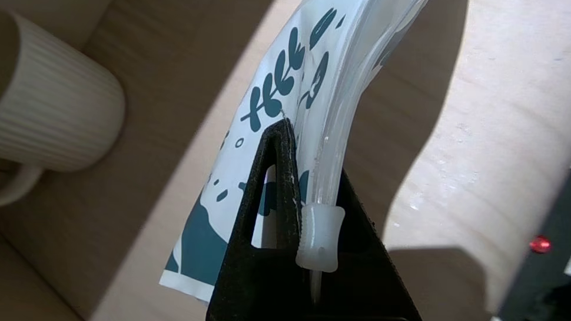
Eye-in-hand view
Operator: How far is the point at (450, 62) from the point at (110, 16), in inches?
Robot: 10.9 inches
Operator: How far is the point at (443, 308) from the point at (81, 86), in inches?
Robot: 10.1 inches
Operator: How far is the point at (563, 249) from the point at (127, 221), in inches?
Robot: 26.2 inches
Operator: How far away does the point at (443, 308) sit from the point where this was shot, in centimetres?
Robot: 20.7 centimetres
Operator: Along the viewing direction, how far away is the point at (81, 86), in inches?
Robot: 9.8 inches
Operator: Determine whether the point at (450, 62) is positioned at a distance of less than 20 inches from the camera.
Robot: yes
